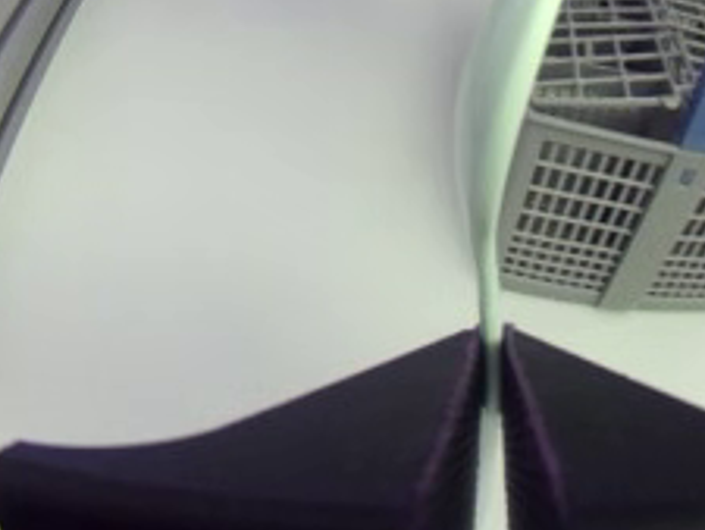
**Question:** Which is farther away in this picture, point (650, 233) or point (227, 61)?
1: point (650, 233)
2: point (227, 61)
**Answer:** 2: point (227, 61)

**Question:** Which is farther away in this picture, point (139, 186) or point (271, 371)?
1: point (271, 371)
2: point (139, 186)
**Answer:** 2: point (139, 186)

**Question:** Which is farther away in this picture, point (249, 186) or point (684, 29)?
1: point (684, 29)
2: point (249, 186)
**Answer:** 2: point (249, 186)

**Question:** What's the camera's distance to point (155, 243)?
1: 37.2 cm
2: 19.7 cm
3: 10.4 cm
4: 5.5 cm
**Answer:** 1: 37.2 cm

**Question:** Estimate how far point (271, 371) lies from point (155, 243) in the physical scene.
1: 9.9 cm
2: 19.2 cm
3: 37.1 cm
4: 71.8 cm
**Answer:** 1: 9.9 cm

